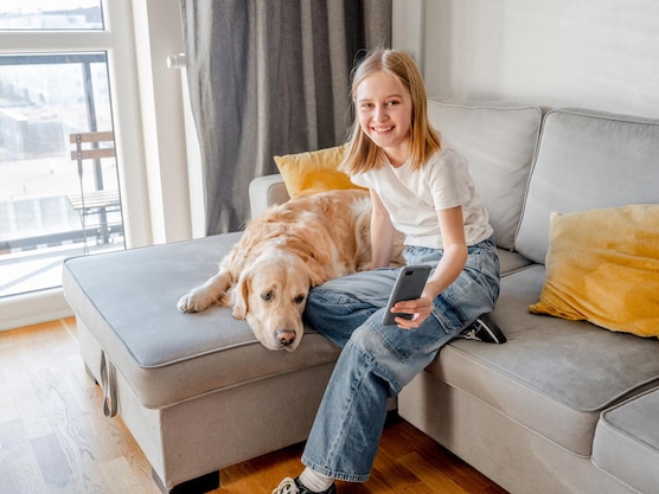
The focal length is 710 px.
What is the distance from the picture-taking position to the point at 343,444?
176 cm

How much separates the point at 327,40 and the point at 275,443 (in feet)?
6.28

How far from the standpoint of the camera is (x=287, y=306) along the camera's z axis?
6.43 feet

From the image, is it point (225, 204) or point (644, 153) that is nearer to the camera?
point (644, 153)

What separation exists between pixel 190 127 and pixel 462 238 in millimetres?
1659

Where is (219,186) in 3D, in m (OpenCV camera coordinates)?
(-0.48, -0.26, 3.09)

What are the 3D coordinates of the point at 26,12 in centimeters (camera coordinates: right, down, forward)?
(-125, -97, 295)

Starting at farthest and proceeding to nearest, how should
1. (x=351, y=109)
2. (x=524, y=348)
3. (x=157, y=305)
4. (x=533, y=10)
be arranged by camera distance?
(x=351, y=109)
(x=533, y=10)
(x=157, y=305)
(x=524, y=348)

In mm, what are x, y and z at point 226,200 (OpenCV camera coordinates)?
(-450, -203, 3119)

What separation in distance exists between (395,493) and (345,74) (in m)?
1.98

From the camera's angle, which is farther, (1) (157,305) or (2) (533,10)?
(2) (533,10)

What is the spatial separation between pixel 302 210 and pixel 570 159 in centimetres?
88

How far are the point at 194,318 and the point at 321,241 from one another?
493 mm

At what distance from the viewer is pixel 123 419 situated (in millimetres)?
2203

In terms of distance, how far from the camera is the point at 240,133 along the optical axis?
311 centimetres

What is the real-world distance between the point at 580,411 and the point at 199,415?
96 centimetres

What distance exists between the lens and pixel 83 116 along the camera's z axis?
3209mm

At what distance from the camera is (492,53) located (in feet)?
9.66

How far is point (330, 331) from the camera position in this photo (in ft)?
6.55

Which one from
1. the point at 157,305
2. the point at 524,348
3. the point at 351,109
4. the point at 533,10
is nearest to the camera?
the point at 524,348

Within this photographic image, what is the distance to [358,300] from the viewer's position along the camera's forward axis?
6.49 feet

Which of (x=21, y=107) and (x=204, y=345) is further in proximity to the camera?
(x=21, y=107)

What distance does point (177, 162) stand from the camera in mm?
3190
